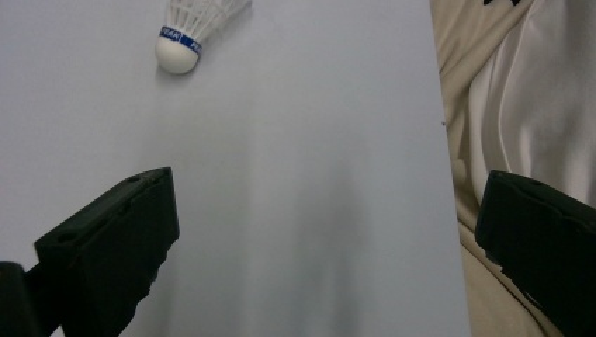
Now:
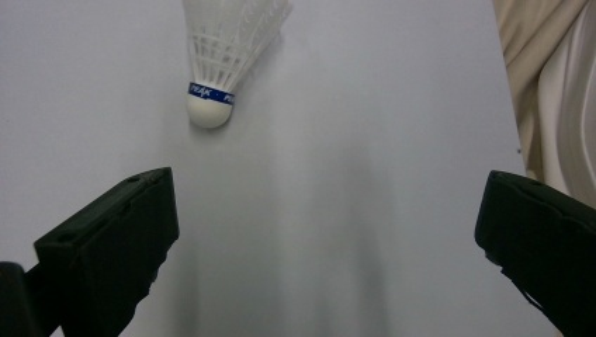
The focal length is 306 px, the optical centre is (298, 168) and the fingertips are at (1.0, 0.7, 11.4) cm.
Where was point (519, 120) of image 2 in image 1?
[453, 117]
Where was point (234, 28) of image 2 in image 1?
out of view
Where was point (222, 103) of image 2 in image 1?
[190, 49]
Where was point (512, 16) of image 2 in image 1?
[452, 33]
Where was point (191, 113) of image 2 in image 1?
[160, 55]
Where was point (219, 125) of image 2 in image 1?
[185, 72]
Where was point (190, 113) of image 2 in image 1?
[159, 54]
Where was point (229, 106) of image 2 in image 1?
[195, 55]
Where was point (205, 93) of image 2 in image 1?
[175, 36]
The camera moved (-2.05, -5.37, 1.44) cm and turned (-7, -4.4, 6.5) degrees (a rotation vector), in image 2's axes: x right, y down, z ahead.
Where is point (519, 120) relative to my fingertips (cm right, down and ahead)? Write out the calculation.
Match in image 1: (453, 117)
Lens distortion: small
Corrected for the turn = (453, 117) rotated by (7, 4.4, -6.5) degrees = (480, 54)
Shift in y = 54 - 120 = -66 px
Pixels from centre = 54 - 168 = -114 px
Depth = (focal length * move down - pixels from centre * move ahead) / shift = (306 * (-5.37) - (-114) * 1.44) / (-66) = (-1643.22 - (-164.16)) / (-66) = -1479.06 / (-66) = 22.4 cm
Right of the camera ≈ 16.4 cm
Down from the camera ≈ -3.6 cm
From the fingertips = (right, down, depth) - fingertips = (16.4, -3.6, 22.4) - (1.0, 0.7, 11.4) = (15.4, -4.3, 11.0) cm
Between the fingers? no
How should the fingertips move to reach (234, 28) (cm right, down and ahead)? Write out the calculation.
Match in image 1: out of view, so can't triangulate
Depth ≈ 15.4 cm
Right of the camera = (x - centre x) * depth / focal length = (234 - 298) * 15.4 / 306 = -3.2 cm
Down from the camera = (y - centre y) * depth / focal length = (28 - 168) * 15.4 / 306 = -7.0 cm
From the fingertips = (right, down, depth) - fingertips = (-3.2, -7.0, 15.4) - (1.0, 0.7, 11.4) = (-4.2, -7.7, 4.0) cm
Between the fingers? no
